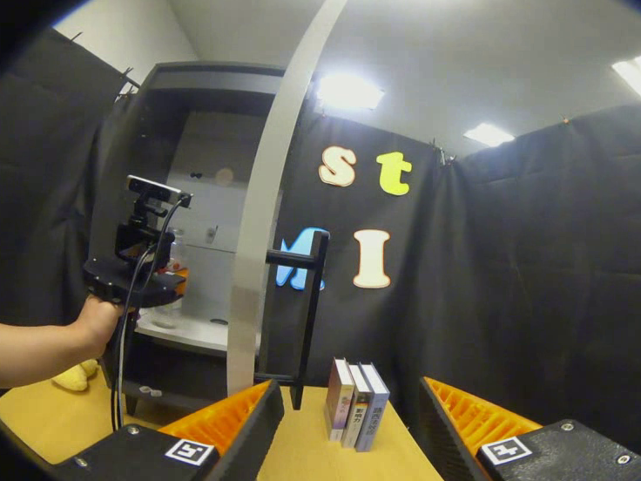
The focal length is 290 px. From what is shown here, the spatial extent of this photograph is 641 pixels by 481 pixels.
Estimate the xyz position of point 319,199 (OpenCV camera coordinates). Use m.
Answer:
(-0.008, -0.204, 1.223)

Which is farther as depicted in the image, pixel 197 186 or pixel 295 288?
pixel 295 288

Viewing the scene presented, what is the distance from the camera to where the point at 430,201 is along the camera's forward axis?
1269 millimetres

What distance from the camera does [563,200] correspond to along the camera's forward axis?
2.058 feet

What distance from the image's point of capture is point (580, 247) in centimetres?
54.2

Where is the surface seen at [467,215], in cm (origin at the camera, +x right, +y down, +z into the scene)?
(62.4, -13.1, 107.1)

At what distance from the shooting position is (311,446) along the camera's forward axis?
1.652ft

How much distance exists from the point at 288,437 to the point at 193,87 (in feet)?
3.273

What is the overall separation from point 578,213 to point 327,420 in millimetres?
1005

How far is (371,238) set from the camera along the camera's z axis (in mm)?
1211

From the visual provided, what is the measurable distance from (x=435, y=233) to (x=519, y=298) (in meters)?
0.539

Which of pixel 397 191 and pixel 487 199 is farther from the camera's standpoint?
pixel 397 191

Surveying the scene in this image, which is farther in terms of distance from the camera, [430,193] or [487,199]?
[430,193]

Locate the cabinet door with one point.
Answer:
(262, 235)

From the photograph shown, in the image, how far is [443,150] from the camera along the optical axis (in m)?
1.393

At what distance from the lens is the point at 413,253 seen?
1215 millimetres

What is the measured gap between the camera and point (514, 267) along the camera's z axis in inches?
30.56

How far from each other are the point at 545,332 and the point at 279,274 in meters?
0.974
